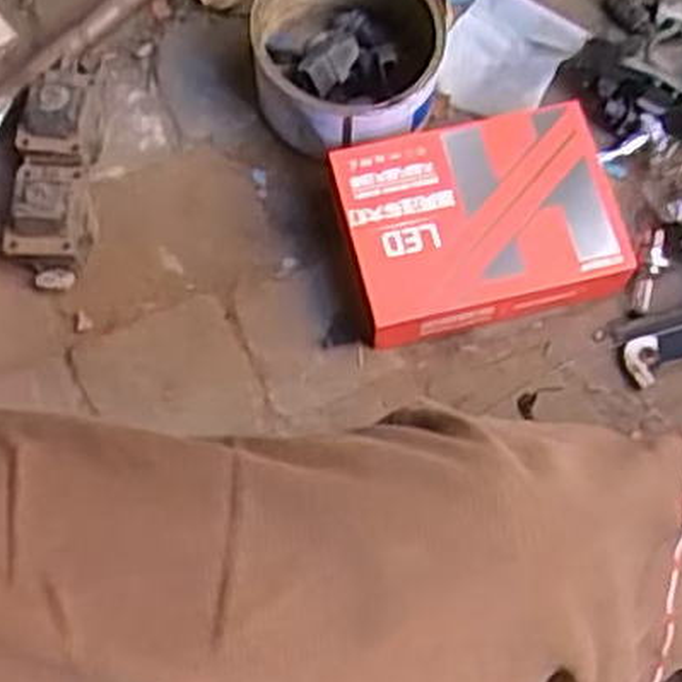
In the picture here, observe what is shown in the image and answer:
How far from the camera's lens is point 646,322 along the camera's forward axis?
0.864m

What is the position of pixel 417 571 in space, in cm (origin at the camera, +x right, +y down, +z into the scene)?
(2.8, 8.2, 39.3)

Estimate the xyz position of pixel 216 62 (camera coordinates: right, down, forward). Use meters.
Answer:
(-0.108, -0.242, 0.952)

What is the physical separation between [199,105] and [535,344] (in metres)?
0.354

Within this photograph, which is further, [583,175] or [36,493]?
[583,175]

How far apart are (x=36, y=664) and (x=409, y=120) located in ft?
1.987

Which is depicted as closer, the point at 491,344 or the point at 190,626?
the point at 190,626

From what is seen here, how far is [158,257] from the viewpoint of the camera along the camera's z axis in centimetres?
88.4

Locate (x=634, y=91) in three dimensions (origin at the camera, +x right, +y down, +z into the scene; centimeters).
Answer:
(25.1, -21.3, 91.6)

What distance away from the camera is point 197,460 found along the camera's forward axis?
410 mm

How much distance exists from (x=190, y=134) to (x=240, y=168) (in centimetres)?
5.3

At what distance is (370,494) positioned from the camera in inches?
15.79

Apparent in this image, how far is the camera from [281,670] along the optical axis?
37.6 cm

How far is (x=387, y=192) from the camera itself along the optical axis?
2.799 ft

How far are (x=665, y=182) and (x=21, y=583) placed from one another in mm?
700

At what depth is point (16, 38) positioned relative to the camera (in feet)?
3.053

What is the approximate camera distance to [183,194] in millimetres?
900

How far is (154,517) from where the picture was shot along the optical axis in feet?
1.288

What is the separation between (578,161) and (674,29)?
0.653ft

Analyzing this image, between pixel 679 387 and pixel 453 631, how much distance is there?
0.520 meters

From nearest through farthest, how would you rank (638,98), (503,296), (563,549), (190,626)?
(190,626) → (563,549) → (503,296) → (638,98)

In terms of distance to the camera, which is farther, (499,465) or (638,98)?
(638,98)

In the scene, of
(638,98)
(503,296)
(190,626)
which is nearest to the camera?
(190,626)
